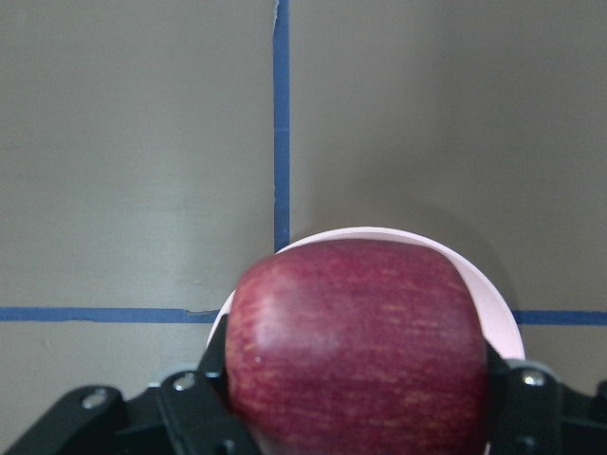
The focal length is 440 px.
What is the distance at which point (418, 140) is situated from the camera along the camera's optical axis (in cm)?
27.5

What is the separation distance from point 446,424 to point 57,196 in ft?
0.910

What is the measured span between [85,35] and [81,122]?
0.052 metres

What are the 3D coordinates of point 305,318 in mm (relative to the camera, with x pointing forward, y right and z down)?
(109, -1, 23)

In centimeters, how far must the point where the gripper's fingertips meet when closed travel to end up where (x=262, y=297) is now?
5.2

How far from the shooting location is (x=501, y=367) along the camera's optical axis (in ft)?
0.369

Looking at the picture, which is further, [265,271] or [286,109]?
[286,109]

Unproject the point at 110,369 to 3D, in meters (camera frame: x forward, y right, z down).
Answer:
(0.298, -0.135, 0.097)

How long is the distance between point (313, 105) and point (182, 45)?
0.284 ft

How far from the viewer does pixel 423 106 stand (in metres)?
0.272

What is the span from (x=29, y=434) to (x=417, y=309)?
91 millimetres

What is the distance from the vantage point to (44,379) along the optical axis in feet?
0.984

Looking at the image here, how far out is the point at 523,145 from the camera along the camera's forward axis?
0.275 metres

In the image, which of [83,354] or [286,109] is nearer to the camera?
[286,109]

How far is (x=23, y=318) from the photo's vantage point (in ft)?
0.964

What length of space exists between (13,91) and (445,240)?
0.934 ft

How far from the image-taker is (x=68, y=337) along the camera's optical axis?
0.969ft

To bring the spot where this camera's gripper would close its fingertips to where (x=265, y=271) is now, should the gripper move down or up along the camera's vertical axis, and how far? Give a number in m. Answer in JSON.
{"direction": "up", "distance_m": 0.026}

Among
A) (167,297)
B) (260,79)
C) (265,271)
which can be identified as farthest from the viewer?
(167,297)

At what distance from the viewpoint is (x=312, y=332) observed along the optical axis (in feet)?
0.353

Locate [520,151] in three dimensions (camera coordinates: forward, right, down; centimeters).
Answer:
(27.6, 13.0, -4.7)

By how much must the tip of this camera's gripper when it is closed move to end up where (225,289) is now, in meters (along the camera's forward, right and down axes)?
(0.130, -0.068, 0.003)

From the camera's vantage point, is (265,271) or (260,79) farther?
(260,79)

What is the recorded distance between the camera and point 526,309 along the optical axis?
0.290 metres

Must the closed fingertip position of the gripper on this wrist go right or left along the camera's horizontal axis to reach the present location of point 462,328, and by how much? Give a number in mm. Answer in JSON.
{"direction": "right", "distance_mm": 27}

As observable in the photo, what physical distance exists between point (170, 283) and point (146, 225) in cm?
4.1

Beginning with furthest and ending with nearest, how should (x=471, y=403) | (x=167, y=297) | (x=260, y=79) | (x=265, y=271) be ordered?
(x=167, y=297) → (x=260, y=79) → (x=265, y=271) → (x=471, y=403)
